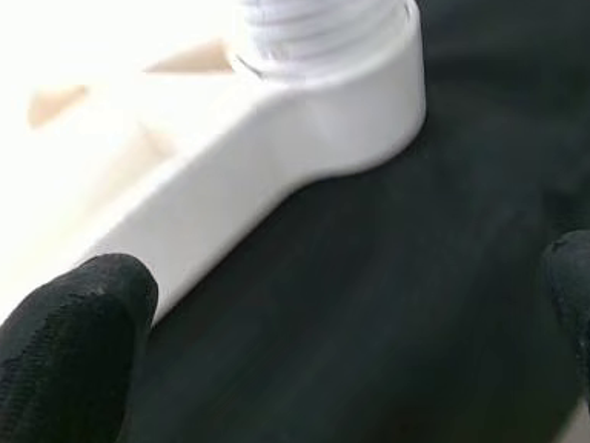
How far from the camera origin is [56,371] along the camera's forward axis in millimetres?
69

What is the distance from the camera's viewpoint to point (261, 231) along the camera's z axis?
0.196 meters

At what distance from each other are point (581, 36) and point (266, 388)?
0.173 m

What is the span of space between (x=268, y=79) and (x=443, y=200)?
65 millimetres

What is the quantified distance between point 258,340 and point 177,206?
43mm

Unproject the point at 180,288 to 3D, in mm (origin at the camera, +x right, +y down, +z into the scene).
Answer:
(-33, 20, 184)

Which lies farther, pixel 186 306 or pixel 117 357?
pixel 186 306

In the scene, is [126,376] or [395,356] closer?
[126,376]

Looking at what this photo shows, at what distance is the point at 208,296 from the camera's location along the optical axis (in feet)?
0.602

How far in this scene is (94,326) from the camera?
0.078 m

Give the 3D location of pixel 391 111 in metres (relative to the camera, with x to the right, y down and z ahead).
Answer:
(0.030, -0.034, 0.195)

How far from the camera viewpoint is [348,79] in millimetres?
184

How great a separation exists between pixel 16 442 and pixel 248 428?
9.9 centimetres

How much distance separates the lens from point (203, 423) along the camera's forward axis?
0.159m

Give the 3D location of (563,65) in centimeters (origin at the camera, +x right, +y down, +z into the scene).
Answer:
(9.6, -5.6, 21.9)

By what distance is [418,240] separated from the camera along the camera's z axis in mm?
181

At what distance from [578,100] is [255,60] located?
0.109 metres

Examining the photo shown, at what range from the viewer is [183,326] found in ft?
0.586

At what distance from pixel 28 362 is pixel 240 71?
143 mm

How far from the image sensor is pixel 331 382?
0.159 m

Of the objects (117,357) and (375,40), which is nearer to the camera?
(117,357)
